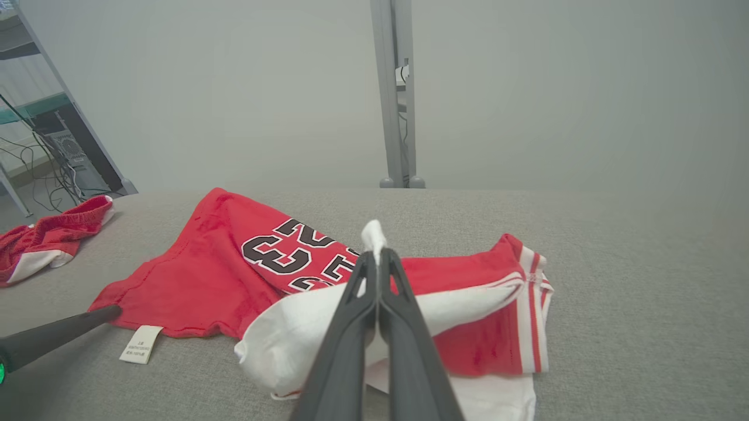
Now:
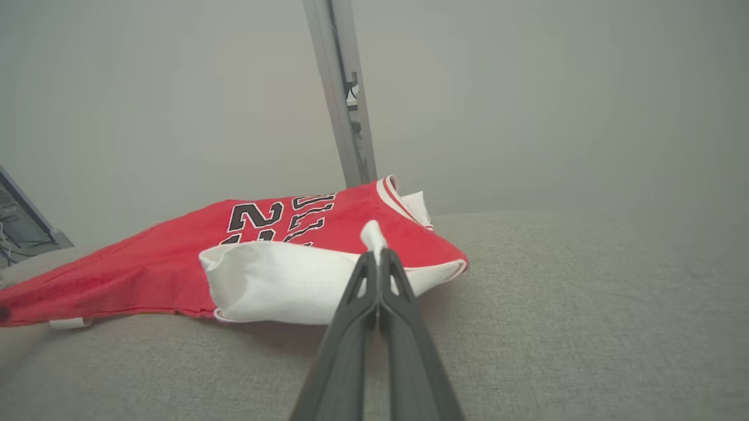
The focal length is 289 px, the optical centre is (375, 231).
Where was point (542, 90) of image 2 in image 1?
[577, 88]
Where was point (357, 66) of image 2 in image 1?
[409, 54]
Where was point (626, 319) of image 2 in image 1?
[605, 269]
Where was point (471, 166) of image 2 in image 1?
[503, 153]
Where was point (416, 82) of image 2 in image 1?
[462, 71]
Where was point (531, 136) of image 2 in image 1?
[562, 129]
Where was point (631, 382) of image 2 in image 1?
[597, 304]
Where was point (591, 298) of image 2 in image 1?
[581, 254]
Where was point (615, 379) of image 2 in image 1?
[585, 301]
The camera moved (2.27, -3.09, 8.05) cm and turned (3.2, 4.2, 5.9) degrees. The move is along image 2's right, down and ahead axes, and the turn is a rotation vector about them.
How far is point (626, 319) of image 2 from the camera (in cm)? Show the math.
Match in image 1: (605, 269)
Lens distortion: too large to triangulate
Estimated depth ≈ 18.9 cm
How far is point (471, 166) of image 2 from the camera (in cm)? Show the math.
Match in image 1: (503, 153)
Lens distortion: small
With the camera's turn undone = (503, 153) rotated by (-3.2, -4.2, -5.9) degrees = (469, 161)
Parallax in y = 161 - 166 = -5 px, too small to triangulate
Estimated depth ≈ 57.9 cm
